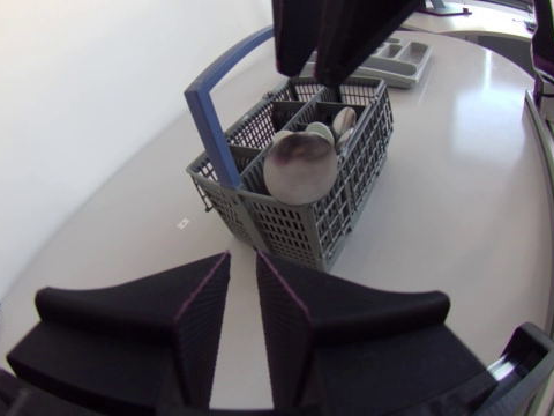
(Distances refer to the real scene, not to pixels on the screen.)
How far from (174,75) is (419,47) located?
73.4 centimetres

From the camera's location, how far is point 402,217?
11.25 inches

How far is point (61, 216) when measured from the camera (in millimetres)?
514

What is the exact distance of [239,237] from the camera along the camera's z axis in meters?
0.323

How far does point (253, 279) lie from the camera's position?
11.43 inches

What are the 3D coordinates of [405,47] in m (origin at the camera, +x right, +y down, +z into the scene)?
(0.361, -0.410, 0.542)

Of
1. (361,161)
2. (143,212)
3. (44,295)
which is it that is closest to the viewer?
(44,295)

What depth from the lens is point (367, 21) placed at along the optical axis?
0.230 feet

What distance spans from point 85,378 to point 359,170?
0.253 meters

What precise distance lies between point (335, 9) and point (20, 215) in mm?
744

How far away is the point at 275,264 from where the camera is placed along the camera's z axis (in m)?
0.086

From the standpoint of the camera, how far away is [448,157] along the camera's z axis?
1.049ft

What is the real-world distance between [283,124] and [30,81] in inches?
23.82

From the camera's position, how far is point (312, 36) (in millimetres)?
109

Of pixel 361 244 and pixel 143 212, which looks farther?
pixel 143 212

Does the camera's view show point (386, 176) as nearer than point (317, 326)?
No

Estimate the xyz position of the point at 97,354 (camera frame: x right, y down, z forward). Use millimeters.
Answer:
(-28, 25, 30)
